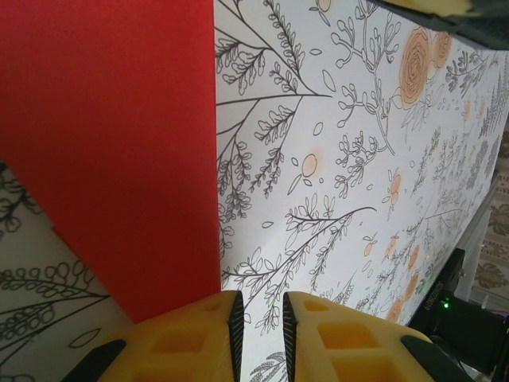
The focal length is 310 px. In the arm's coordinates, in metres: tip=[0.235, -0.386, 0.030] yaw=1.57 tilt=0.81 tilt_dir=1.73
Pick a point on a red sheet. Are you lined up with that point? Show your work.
Red sheet: at (108, 105)
Going straight down, the gripper lands at: (232, 285)
Error right in the picture ≈ -0.032 m
Error up in the picture ≈ 0.060 m
Picture right, in the arm's axes = (cos(yaw), sin(yaw)) = (cos(1.57), sin(1.57)) = (0.001, 1.000)
Picture up, in the arm's axes = (-sin(yaw), cos(yaw)) = (-1.000, 0.001)
Move = error right · picture right + error up · picture up = -0.032 · (0.001, 1.000) + 0.060 · (-1.000, 0.001) = (-0.060, -0.032) m
Target = tip + move = (0.235, -0.386) + (-0.060, -0.032) = (0.175, -0.418) m
Distance to move = √((-0.060)² + (-0.032)²) = 0.068 m
Lined up (within 0.02 m)? 0.068 ≥ 0.02, so no
